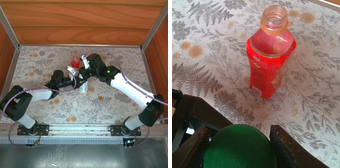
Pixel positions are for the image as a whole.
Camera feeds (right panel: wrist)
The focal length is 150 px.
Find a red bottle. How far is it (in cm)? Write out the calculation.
Position in the image: (270, 59)
Endpoints: (247, 41), (287, 58)
Span in pixels = √((287 - 247)² + (58 - 41)²) = 43 px
Physical span ≈ 5.8 cm
Depth = focal length × physical span / span in pixels = 150 × 5.8 / 43 = 20.2 cm
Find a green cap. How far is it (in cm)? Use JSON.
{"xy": [240, 151], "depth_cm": 8.0}
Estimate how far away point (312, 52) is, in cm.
37.5
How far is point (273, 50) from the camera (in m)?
0.18
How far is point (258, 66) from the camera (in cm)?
21.8
